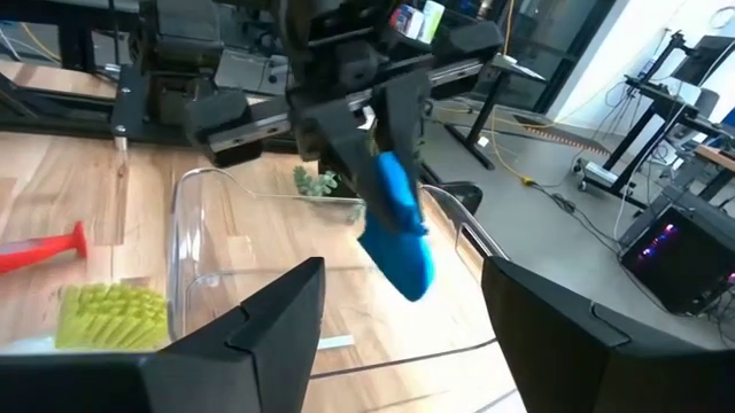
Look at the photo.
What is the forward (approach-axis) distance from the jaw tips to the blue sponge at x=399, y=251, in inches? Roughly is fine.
3 in.

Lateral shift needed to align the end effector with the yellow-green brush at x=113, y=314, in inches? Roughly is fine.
7 in left.

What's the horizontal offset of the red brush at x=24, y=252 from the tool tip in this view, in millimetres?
267 mm left.

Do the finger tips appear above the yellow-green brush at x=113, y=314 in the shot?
Yes.

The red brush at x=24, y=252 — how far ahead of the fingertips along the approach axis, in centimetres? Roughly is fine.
14 cm.

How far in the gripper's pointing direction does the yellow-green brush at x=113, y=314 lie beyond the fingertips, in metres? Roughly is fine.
0.10 m.

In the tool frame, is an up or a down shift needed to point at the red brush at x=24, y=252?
Down.

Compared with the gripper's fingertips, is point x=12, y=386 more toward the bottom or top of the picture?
Bottom.

